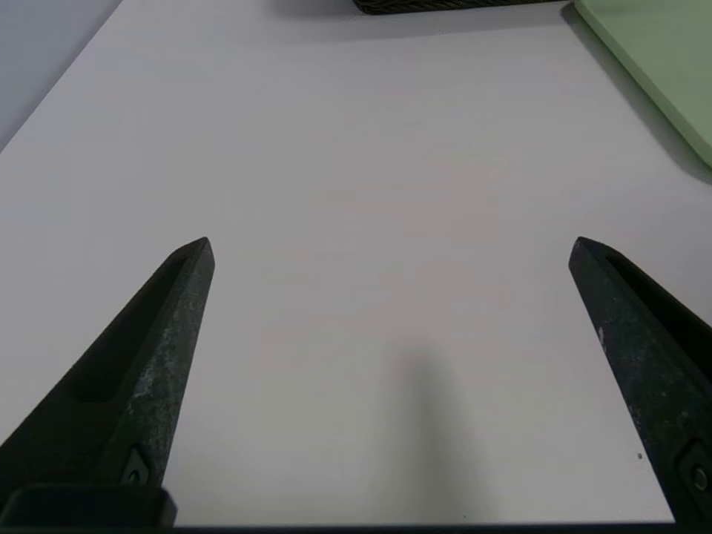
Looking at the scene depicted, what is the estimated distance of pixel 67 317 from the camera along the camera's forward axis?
22.4 cm

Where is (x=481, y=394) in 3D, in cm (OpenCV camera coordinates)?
(4.9, 4.9, 18.6)

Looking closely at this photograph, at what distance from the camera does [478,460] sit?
17.0 centimetres

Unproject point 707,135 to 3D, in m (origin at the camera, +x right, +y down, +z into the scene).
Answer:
(0.202, -0.076, 0.274)

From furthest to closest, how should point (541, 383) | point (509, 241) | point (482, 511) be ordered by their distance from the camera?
point (509, 241) → point (541, 383) → point (482, 511)

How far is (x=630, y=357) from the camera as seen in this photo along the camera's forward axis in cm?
9.4

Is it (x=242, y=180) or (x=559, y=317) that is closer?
(x=559, y=317)

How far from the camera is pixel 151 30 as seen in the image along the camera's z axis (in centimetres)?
43.7

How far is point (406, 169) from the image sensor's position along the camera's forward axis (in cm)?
27.7

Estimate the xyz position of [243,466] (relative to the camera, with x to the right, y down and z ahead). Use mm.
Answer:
(-41, 73, 175)

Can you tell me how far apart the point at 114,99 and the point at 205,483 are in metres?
0.304

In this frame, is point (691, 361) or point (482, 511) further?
point (482, 511)

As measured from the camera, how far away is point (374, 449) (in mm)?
175

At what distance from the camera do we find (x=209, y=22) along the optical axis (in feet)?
1.436

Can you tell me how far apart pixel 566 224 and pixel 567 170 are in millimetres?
44

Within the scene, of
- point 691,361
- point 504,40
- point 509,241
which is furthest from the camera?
point 504,40

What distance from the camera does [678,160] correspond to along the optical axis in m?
0.265

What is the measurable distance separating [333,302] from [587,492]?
121mm

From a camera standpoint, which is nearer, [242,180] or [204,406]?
[204,406]

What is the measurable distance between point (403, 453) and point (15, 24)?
1.306 ft

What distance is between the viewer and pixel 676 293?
0.209 m

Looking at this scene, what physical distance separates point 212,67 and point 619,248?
32.0 cm

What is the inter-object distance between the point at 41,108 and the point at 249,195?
21.1 centimetres
